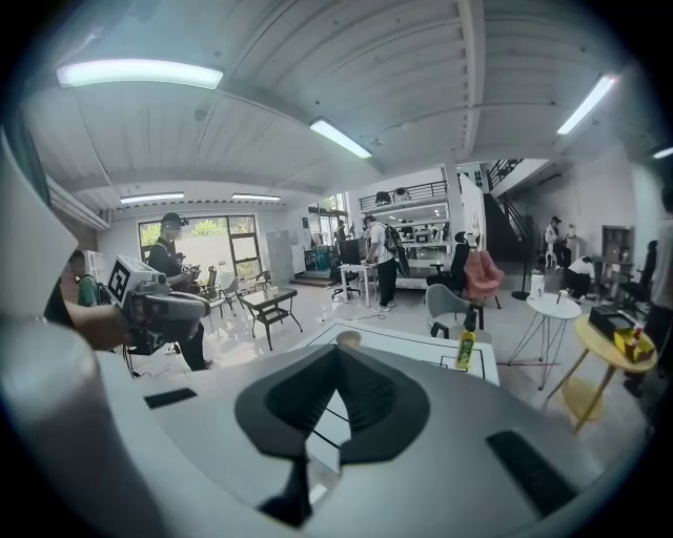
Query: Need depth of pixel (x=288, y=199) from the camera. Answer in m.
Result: I'd say 4.91 metres.
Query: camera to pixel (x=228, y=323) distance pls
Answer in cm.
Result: It's about 264 centimetres away.
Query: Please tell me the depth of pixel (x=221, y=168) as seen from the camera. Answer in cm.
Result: Approximately 218 centimetres.
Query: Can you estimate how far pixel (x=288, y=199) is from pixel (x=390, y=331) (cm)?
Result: Just about 522 centimetres.
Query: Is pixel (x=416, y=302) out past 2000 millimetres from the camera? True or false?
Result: True
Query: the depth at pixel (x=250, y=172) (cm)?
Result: Maybe 263 centimetres.
